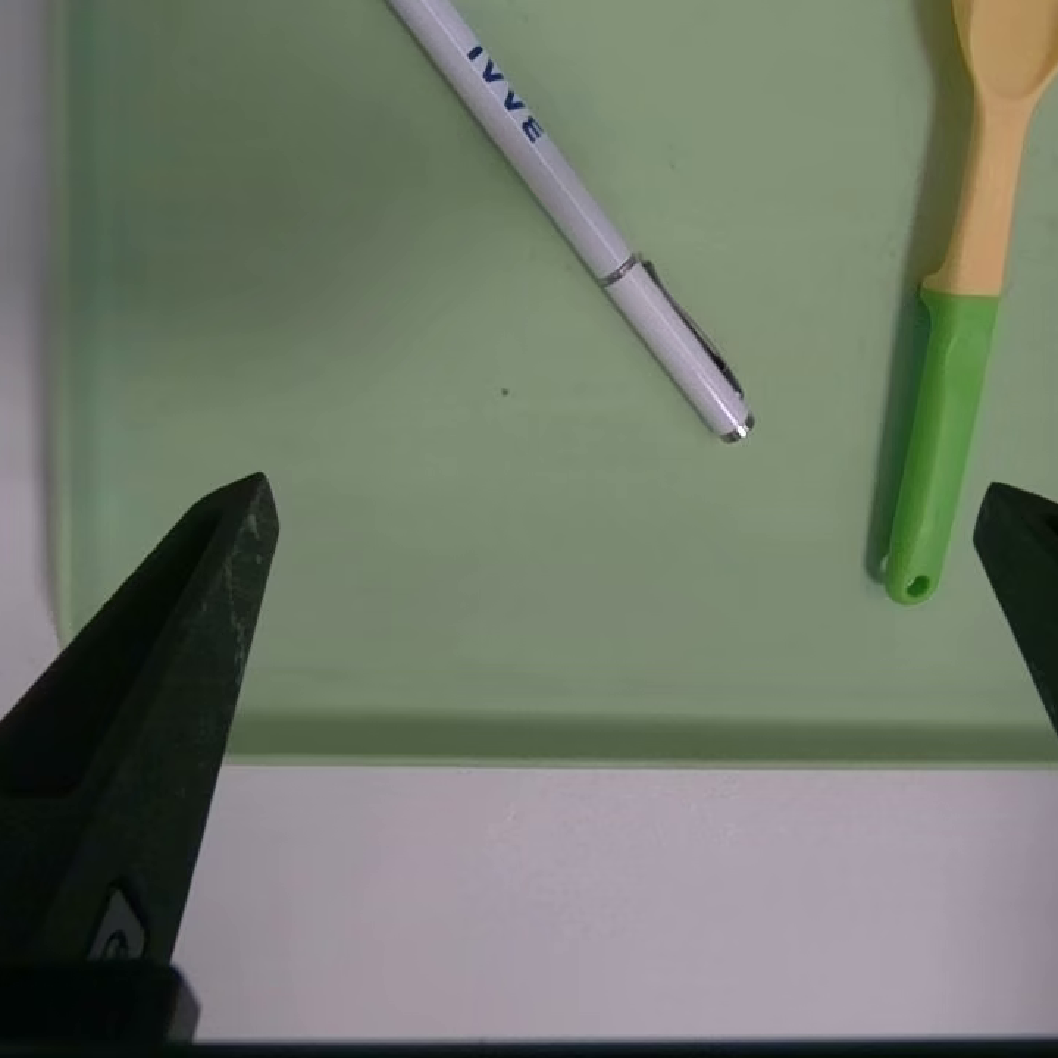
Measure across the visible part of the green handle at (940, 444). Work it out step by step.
Real size ≈ 7.6 cm
Edge pixels: (921, 602), (959, 295)
Apparent size = sqrt((959 - 921)^2 + (602 - 295)^2) = 309 px
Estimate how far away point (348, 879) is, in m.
0.241
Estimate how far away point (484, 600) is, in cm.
22.4
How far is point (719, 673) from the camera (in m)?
0.244
